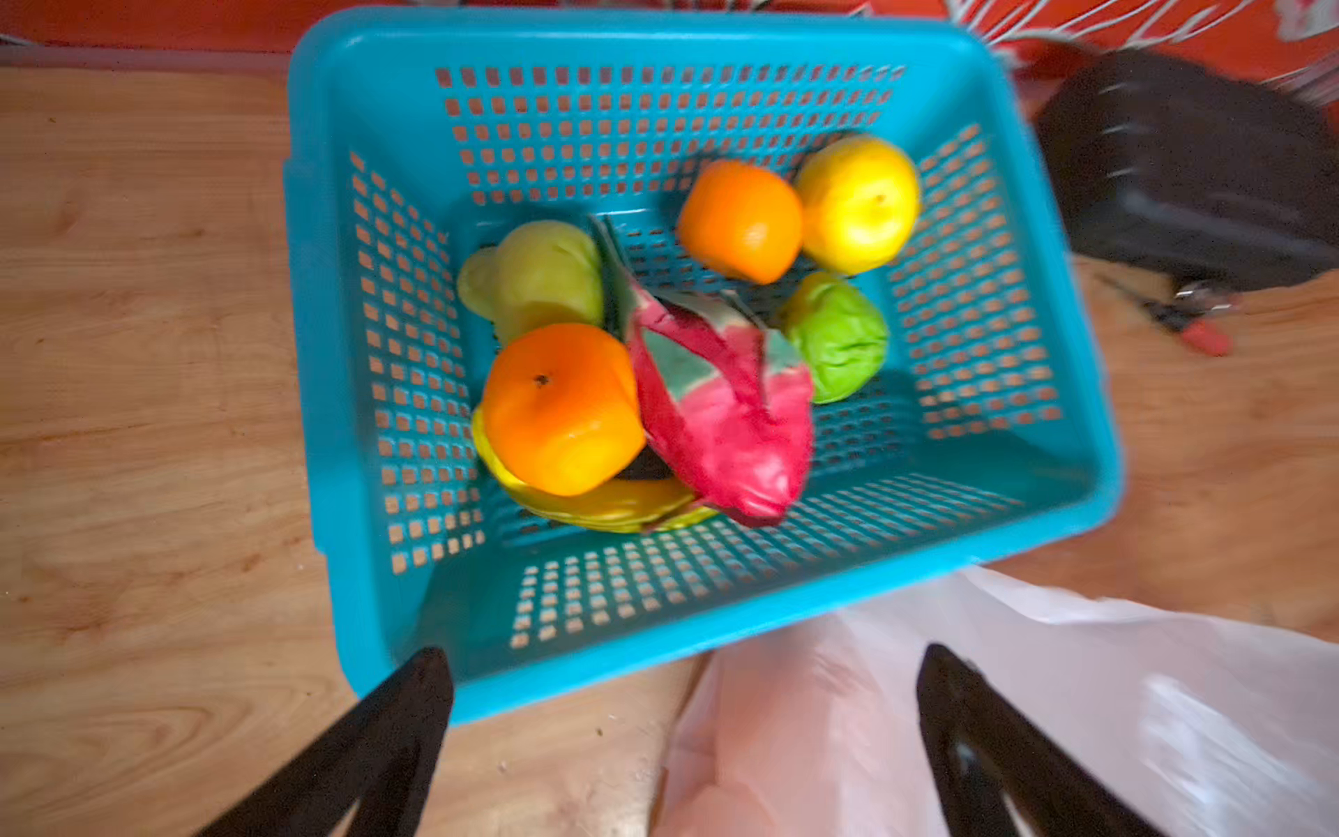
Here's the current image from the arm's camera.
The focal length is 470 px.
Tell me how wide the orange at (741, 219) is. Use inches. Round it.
3 inches.

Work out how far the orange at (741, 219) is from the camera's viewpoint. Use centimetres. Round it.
26 centimetres.

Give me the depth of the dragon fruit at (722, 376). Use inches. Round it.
9 inches.

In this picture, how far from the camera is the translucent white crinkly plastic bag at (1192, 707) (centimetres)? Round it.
18 centimetres.

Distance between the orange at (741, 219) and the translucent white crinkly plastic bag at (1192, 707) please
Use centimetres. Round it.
27 centimetres.

